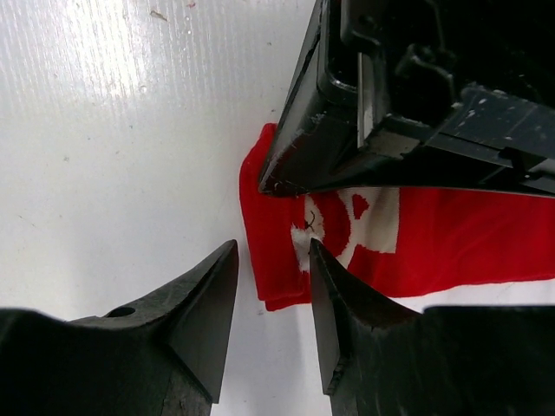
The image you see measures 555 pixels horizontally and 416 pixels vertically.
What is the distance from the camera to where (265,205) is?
0.155 metres

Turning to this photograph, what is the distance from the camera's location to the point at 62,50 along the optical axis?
138mm

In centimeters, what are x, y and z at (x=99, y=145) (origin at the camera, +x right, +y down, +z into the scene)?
(-8.1, -2.7, 14.8)

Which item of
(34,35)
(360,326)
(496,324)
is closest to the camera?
(496,324)

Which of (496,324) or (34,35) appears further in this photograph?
(34,35)

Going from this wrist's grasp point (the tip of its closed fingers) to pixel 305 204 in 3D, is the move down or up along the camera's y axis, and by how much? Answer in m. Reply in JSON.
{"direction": "up", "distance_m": 0.019}

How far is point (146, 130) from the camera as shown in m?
0.151

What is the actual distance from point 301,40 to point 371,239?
3.86 inches

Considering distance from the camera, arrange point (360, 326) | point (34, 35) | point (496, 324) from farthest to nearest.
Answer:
1. point (34, 35)
2. point (360, 326)
3. point (496, 324)

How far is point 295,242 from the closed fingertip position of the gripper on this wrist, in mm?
16

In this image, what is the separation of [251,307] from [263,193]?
0.211 ft

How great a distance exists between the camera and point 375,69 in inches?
2.44

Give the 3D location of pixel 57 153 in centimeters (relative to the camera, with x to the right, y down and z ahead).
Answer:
(-9.8, -2.3, 14.6)

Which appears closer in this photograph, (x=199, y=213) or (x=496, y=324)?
(x=496, y=324)

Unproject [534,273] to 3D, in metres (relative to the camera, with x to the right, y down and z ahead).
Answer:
(0.132, 0.035, 0.178)

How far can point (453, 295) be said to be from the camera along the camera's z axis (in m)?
0.200

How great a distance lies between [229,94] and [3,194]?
107 mm

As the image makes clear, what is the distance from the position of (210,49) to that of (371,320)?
0.132 meters

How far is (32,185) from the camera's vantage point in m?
0.146

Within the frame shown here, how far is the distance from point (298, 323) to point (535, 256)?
128 millimetres

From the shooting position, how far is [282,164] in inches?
4.60

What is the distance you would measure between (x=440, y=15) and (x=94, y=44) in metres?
0.137

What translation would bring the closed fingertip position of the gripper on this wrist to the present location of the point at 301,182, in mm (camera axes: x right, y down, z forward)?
(12, -28, -17)

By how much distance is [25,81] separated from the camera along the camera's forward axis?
0.453 ft

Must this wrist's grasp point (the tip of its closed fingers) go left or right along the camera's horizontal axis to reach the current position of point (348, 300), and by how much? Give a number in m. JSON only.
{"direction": "right", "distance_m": 0.021}

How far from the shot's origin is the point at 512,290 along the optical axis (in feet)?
0.681
